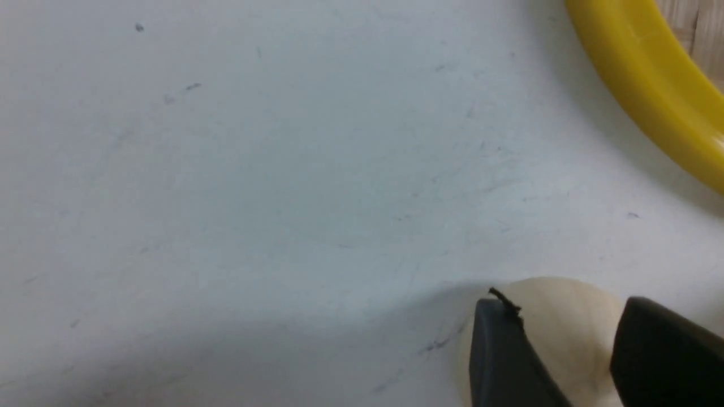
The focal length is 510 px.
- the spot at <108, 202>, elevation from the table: 0.0 inches.
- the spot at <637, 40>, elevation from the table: 0.8 inches.
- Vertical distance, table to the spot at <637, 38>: 0.8 inches.
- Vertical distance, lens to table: 6.3 inches.
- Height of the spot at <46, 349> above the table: 0.0 inches.
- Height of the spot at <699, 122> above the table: 0.8 inches.
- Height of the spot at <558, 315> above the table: 0.9 inches.
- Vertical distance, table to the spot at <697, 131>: 0.8 inches.
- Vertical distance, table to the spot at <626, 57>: 0.7 inches.
